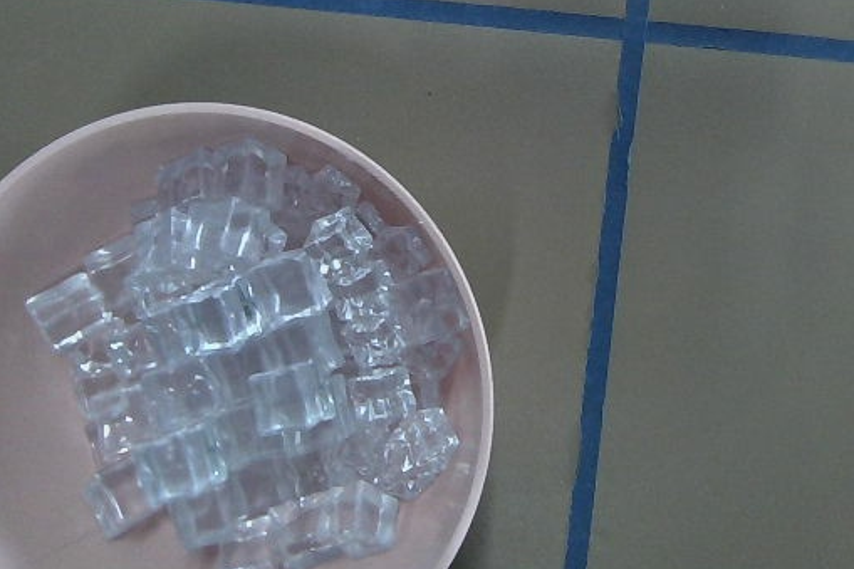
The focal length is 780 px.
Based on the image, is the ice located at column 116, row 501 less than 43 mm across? Yes.
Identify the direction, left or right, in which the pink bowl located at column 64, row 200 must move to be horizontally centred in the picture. Right.
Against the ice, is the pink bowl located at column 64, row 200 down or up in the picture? Up.
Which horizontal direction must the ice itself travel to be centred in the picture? Right.
